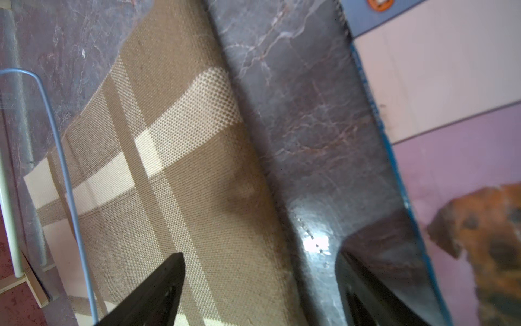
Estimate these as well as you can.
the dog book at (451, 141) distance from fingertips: 3.7 inches.
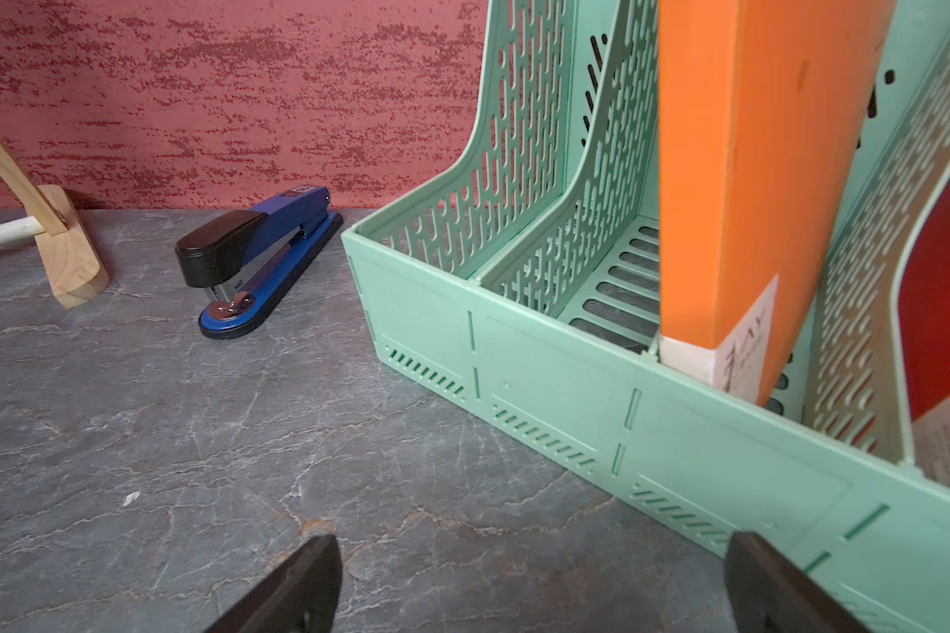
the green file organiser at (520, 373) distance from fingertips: 4.0 inches.
